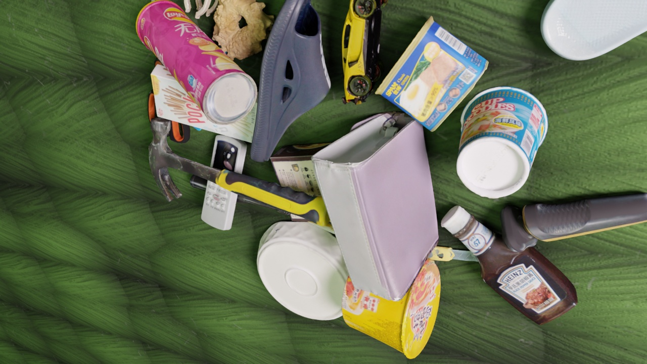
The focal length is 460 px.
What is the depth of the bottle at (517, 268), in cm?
62.4
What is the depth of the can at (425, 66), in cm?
53.0
